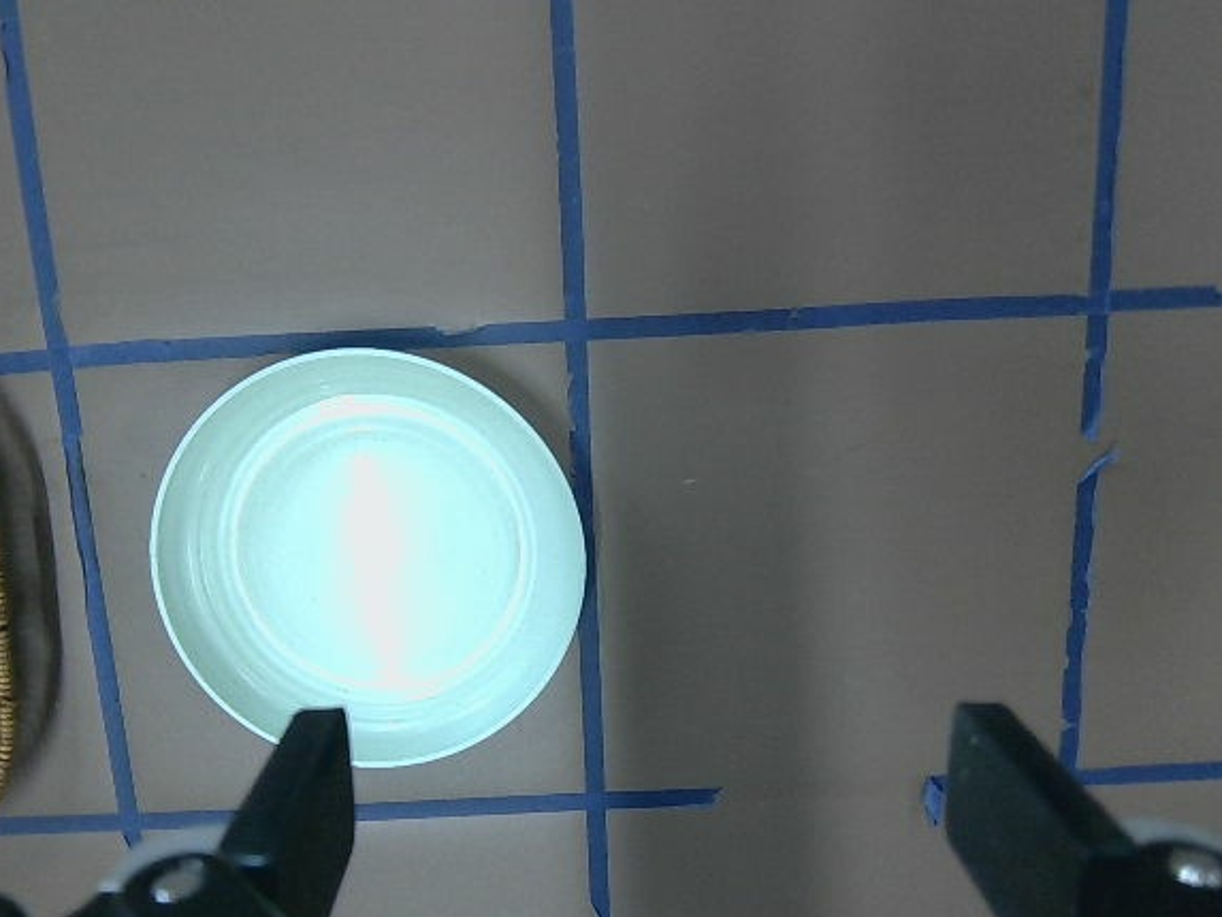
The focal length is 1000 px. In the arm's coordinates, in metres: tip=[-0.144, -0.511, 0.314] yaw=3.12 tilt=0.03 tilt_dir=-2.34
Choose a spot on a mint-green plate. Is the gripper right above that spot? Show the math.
Mint-green plate: at (367, 557)
Going straight down, the gripper lands at: (602, 450)
Error right in the image ~ -0.112 m
Error up in the image ~ -0.049 m
Image right, in the arm's axes = (cos(yaw), sin(yaw)) = (cos(3.12), sin(3.12)) = (-1.000, 0.022)
Image up, in the arm's axes = (-sin(yaw), cos(yaw)) = (-0.022, -1.000)
Move = error right * image right + error up * image up = -0.112 * (-1.000, 0.022) + (-0.049) * (-0.022, -1.000) = (0.113, 0.047) m
Goal = tip + move = (-0.144, -0.511) + (0.113, 0.047) = (-0.031, -0.464) m
Distance to move = sqrt(0.113**2 + 0.047**2) = 0.122 m
Lined up (within 0.02 m)? 0.122 >= 0.02, so no
